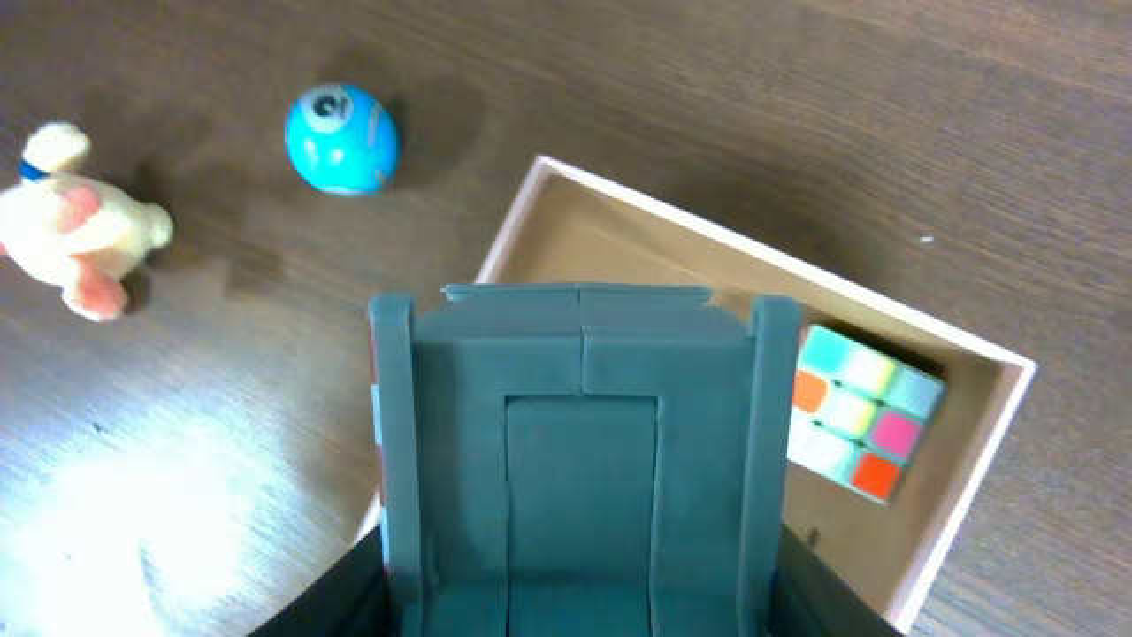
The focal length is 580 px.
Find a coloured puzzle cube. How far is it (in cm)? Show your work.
Location: (867, 399)
Endpoints: (822, 475), (879, 352)
Size in the image = √((879 − 822)² + (475 − 352)²) = 136 px
Real size ≈ 5.6 cm
Distance = focal length × real size / size in the image = 580 × 5.6 / 136 = 23.9 cm
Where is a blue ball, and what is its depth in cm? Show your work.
Location: (344, 144)
Endpoints: (285, 140), (397, 140)
Size in the image = 397 − 285 = 112 px
Real size ≈ 5.8 cm
Distance = focal length × real size / size in the image = 580 × 5.8 / 112 = 30.0 cm
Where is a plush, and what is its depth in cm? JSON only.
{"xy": [80, 232], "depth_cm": 32.7}
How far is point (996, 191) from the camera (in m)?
0.28
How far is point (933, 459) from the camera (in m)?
0.21
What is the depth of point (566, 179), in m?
0.24
